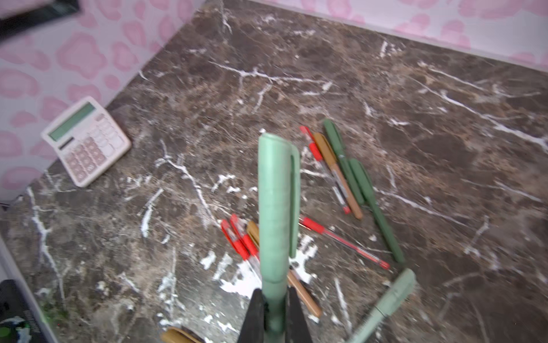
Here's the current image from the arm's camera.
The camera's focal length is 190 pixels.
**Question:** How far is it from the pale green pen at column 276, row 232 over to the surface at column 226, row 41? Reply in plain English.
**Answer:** About 0.498 m, straight-line.

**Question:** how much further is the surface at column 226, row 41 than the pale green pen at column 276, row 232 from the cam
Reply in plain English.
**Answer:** 0.377 m.

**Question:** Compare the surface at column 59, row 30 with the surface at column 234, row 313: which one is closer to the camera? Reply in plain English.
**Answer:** The surface at column 234, row 313, it seems.

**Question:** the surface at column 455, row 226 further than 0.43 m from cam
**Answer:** Nope

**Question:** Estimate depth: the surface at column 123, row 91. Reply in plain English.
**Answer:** Looks like 0.448 m.

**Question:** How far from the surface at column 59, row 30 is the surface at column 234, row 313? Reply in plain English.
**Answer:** Around 0.606 m, point to point.

